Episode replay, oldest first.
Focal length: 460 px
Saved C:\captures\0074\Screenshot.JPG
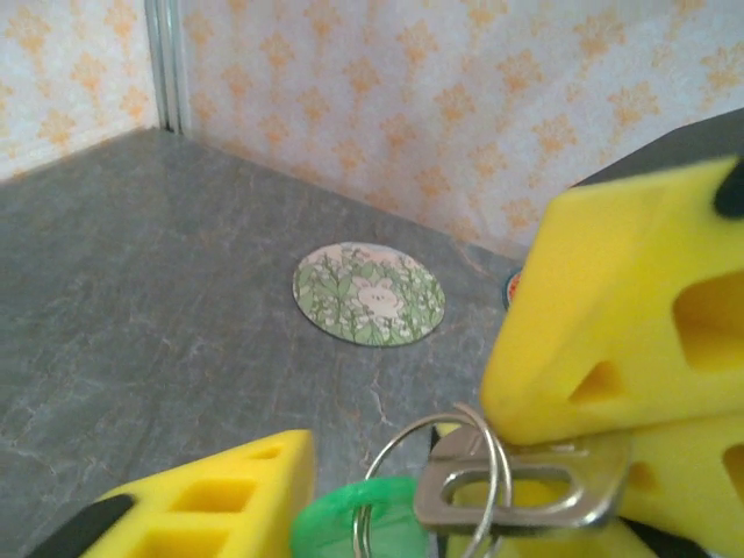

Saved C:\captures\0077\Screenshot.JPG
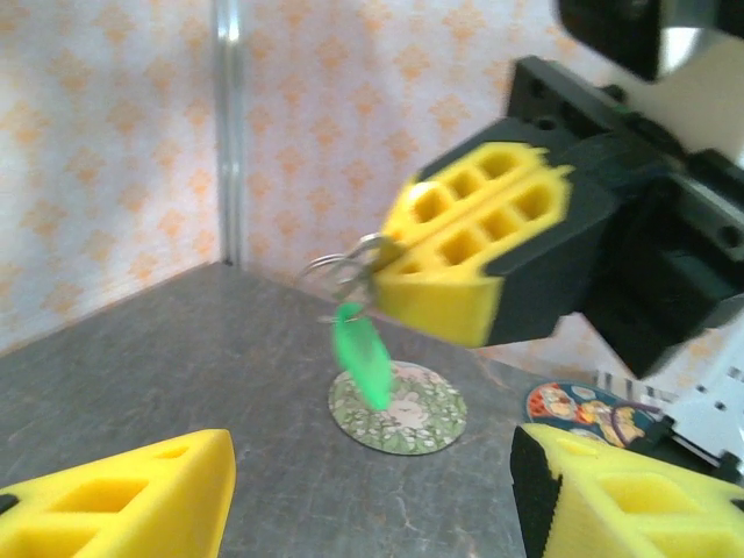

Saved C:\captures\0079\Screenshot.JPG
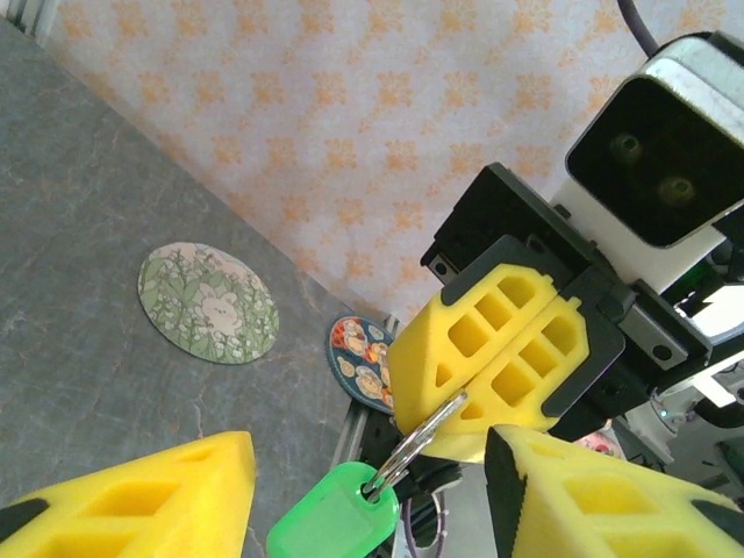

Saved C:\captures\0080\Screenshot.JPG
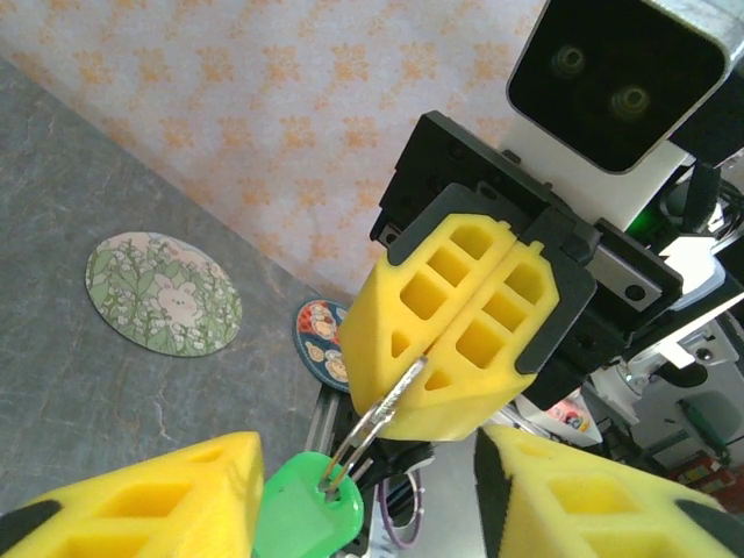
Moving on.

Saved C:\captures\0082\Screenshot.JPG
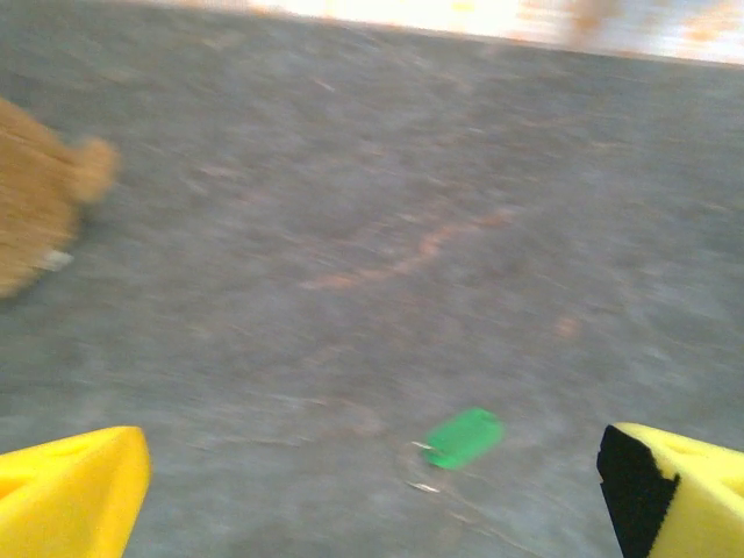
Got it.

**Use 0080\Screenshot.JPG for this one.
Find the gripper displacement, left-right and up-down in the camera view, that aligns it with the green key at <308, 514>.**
left 0.012 m and down 0.005 m

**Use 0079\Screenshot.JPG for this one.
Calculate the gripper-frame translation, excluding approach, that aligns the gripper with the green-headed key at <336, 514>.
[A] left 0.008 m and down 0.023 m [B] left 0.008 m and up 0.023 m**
[A]

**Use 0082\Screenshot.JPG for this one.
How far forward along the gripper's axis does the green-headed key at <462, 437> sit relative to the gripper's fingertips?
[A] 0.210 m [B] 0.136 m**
[B]

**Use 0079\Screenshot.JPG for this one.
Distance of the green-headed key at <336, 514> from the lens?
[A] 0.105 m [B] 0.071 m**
[A]

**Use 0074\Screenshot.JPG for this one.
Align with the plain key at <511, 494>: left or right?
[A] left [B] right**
[B]

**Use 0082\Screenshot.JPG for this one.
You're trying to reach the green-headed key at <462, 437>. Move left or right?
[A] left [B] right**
[B]

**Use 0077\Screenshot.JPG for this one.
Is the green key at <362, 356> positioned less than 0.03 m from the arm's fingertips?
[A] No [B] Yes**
[A]

